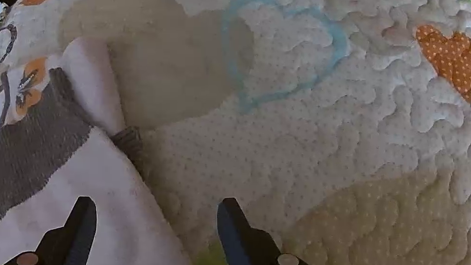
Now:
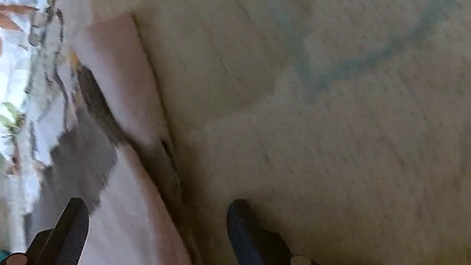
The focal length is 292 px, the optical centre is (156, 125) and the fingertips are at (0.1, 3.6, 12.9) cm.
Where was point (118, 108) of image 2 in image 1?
[93, 102]
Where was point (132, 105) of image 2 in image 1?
[106, 103]
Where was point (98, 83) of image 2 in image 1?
[72, 82]
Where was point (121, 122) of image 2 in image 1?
[93, 114]
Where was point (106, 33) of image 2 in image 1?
[92, 48]
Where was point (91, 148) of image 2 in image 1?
[44, 136]
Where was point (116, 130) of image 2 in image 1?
[88, 118]
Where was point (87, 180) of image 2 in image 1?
[32, 166]
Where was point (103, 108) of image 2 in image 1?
[73, 102]
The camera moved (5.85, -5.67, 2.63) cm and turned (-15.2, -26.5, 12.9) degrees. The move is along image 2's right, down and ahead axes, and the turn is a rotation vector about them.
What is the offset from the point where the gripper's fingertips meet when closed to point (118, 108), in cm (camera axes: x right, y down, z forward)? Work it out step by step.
In image 1: (93, 102)
Lens distortion: small
With the camera's turn undone = (93, 102) rotated by (15.2, 26.5, -12.9) degrees = (217, 19)
Parallax in x = 217 - 118 = 99 px
Pixels from centre = 217 - 156 = 61 px
Depth = (focal length × move right - pixels from centre × move ahead) / parallax = (292 × 5.85 - 61 × 2.63) / 99 = (1708.2 - 160.43) / 99 = 1547.77 / 99 = 15.6 cm
Right of the camera = (x - centre x) × depth / focal length = (118 - 156) × 15.6 / 292 = -2.0 cm
Down from the camera = (y - centre y) × depth / focal length = (108 - 125) × 15.6 / 292 = -0.9 cm
Offset = (right, down, depth) - fingertips = (-2.0, -0.9, 15.6) - (0.1, 3.6, 12.9) = (-2.1, -4.5, 2.7) cm
Would closing now pinch that exact spot? no
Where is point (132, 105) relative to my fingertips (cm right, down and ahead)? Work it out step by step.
In image 1: (106, 103)
Lens distortion: small
With the camera's turn undone = (106, 103) rotated by (15.2, 26.5, -12.9) degrees = (231, 16)
Parallax in x = 231 - 132 = 99 px
Pixels from centre = 231 - 156 = 75 px
Depth = (focal length × move right - pixels from centre × move ahead) / parallax = (292 × 5.85 - 75 × 2.63) / 99 = (1708.2 - 197.25) / 99 = 1510.95 / 99 = 15.3 cm
Right of the camera = (x - centre x) × depth / focal length = (132 - 156) × 15.3 / 292 = -1.3 cm
Down from the camera = (y - centre y) × depth / focal length = (105 - 125) × 15.3 / 292 = -1.0 cm
Offset = (right, down, depth) - fingertips = (-1.3, -1.0, 15.3) - (0.1, 3.6, 12.9) = (-1.4, -4.6, 2.4) cm
Would closing now pinch that exact spot? no
